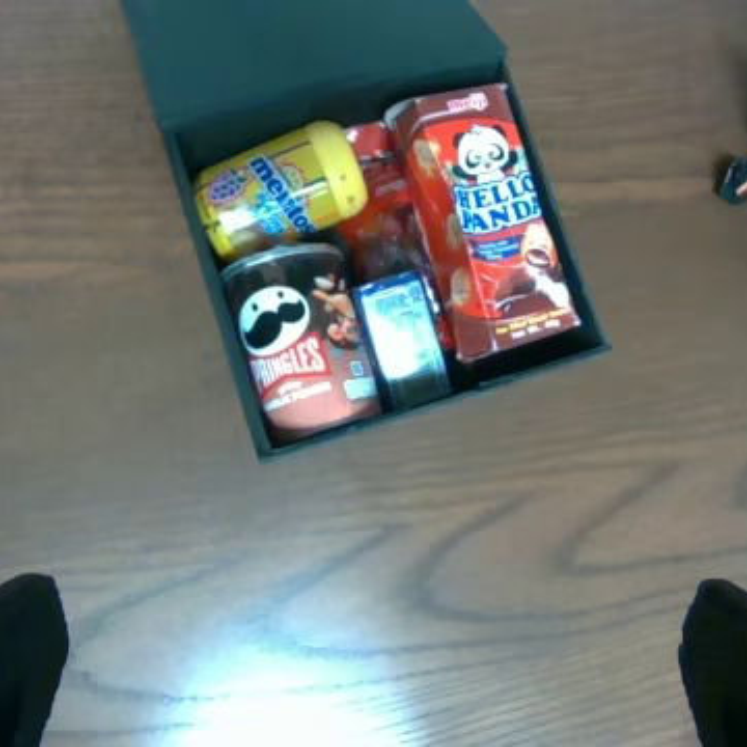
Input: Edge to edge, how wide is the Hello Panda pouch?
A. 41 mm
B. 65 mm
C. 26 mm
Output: B
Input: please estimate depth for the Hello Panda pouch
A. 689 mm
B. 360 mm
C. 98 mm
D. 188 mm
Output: B
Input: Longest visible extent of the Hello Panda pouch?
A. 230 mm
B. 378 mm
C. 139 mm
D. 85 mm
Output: C
